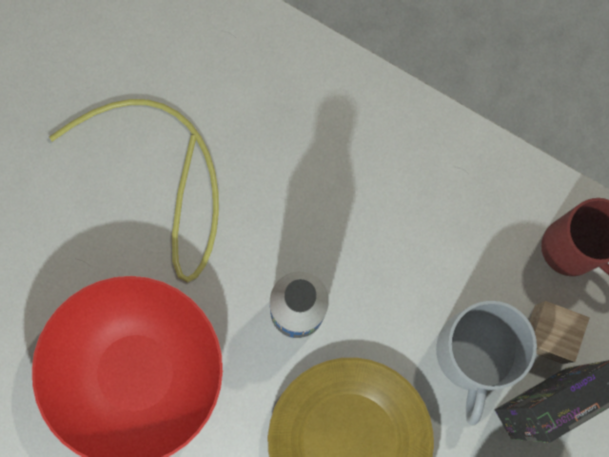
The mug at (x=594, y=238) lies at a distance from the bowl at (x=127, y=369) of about 52.4 centimeters.
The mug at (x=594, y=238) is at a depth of 121.8 centimeters.
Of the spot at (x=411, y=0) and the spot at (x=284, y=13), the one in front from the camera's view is the spot at (x=284, y=13).
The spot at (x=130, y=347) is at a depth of 118.6 centimeters.
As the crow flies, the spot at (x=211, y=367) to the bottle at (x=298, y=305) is 16.3 centimeters.
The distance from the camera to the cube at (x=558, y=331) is 115.4 centimeters.
